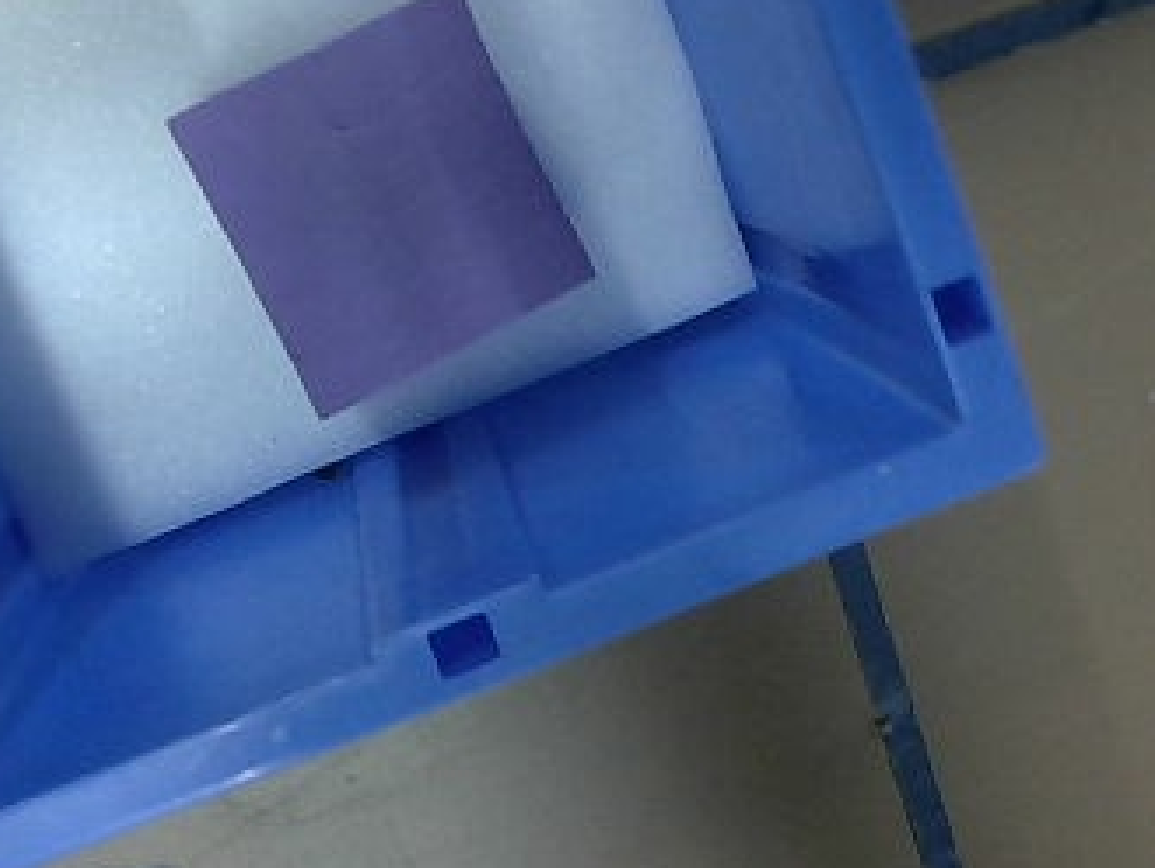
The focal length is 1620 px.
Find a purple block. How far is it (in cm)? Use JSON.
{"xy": [376, 183], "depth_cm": 30.7}
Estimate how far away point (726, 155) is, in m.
0.358
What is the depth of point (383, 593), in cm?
28.3
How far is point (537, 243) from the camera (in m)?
0.312
